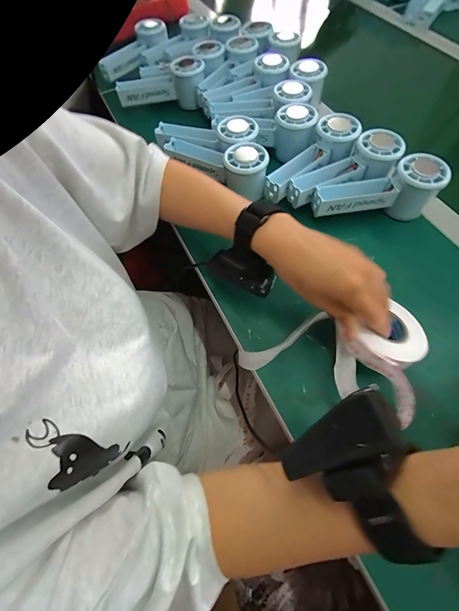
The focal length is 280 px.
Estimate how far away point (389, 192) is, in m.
0.332
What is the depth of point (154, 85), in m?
0.461
